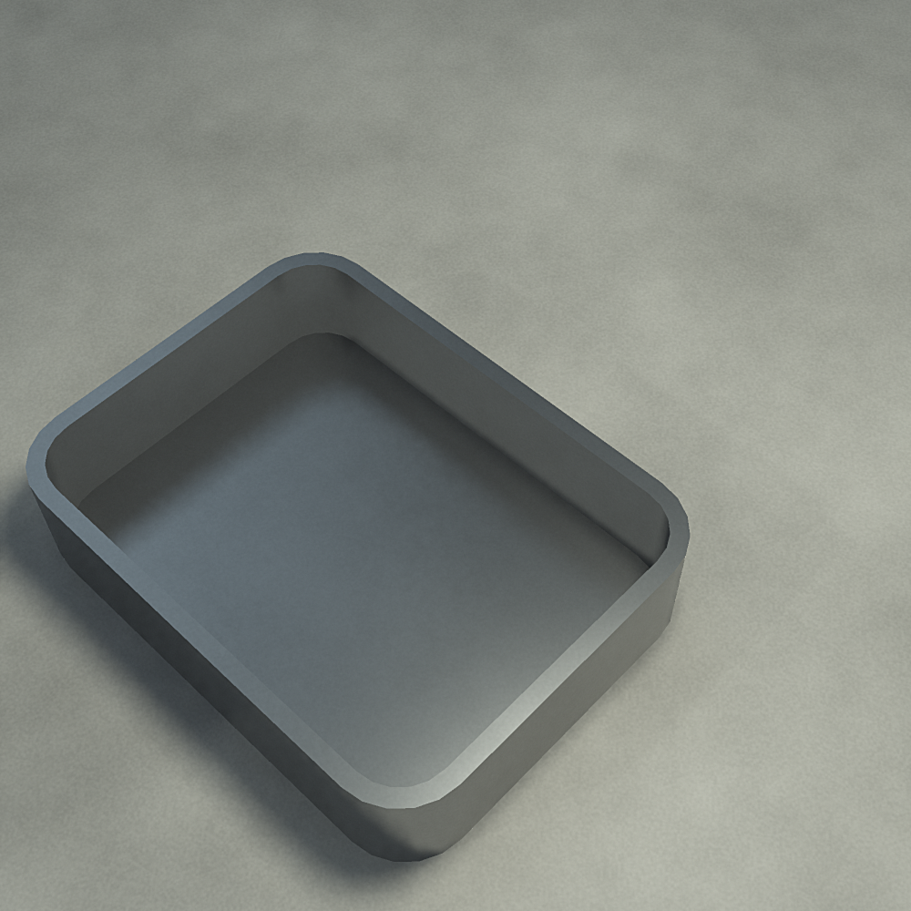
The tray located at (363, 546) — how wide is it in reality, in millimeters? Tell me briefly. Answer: Roughly 125 millimeters.
